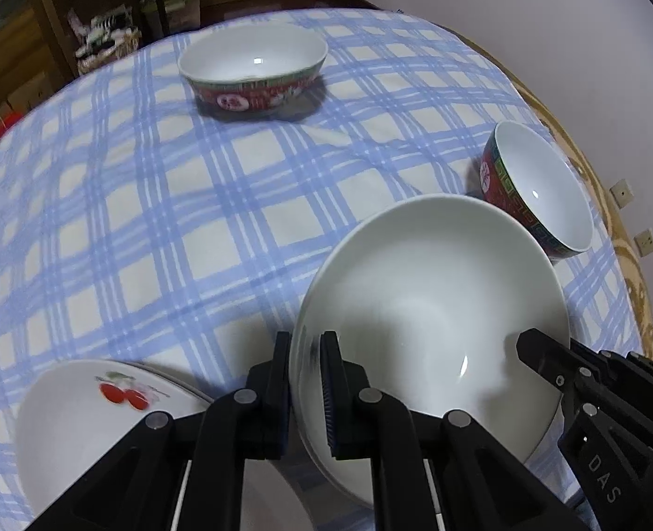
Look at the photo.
Operator: farther from camera: the white deep plates located at (432, 317) or the point at (282, 381)?
[A] the point at (282, 381) [B] the white deep plates located at (432, 317)
Robot: [B]
Operator: Find which of the cherry-print plate located at (91, 411) and the point at (243, 173) lies farther from the camera.
[A] the point at (243, 173) [B] the cherry-print plate located at (91, 411)
Robot: [A]
Operator: Is it the case that the point at (164, 287) lies farther from the camera than the point at (428, 89)?
[A] Yes [B] No
Robot: [B]
Operator: Camera-wise, the point at (524, 440) or the point at (118, 136), which is closer?
[A] the point at (118, 136) [B] the point at (524, 440)
Robot: [B]
Operator: Depth reading at the point at (335, 323)?
[A] 0.25 m [B] 0.49 m [C] 0.07 m [D] 0.13 m
Robot: [D]
